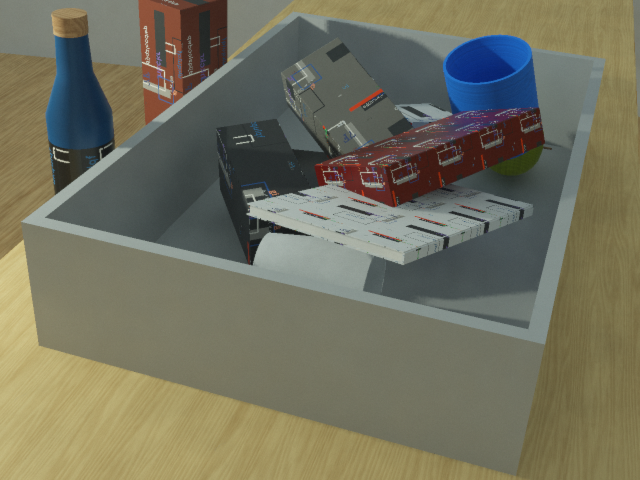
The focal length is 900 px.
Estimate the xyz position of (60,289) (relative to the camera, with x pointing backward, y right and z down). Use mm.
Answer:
(-716, -206, 39)

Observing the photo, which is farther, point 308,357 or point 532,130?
point 532,130

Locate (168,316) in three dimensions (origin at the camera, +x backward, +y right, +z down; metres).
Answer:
(-0.691, -0.116, 0.059)

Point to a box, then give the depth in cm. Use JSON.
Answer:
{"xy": [434, 154], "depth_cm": 76.9}

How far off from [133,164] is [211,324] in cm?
21.3

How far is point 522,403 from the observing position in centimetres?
62.1

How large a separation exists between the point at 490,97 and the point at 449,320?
14.76 inches

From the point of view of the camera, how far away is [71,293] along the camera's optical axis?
28.10 inches

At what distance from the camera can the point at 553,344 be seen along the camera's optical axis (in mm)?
791

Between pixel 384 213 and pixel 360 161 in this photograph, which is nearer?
pixel 384 213

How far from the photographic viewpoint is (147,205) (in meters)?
0.87

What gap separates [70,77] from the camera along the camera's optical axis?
2.613 feet

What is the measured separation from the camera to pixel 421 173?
0.76 meters

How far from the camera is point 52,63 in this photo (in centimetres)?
376.9

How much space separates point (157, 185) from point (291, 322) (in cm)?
28.7

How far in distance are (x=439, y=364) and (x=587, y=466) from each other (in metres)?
0.14

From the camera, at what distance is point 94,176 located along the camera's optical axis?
0.76 m

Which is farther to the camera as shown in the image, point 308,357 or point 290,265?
point 290,265
